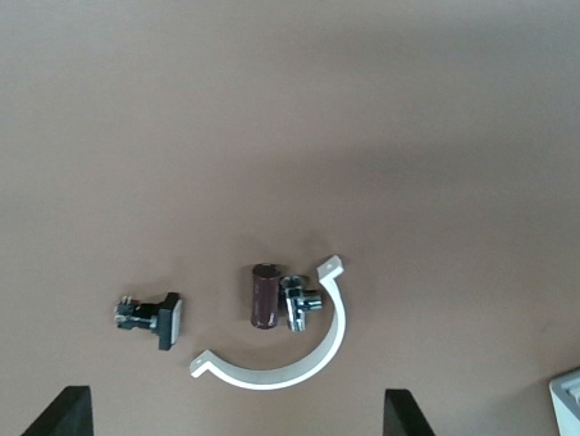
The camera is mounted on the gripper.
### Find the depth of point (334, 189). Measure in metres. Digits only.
0.481

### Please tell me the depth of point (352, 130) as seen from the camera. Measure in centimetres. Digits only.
46.1

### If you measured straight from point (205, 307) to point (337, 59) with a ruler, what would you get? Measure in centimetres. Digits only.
27.6

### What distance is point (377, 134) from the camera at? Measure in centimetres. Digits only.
46.5

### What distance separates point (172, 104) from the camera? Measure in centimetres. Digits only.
43.2

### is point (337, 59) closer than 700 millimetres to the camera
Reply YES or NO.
YES

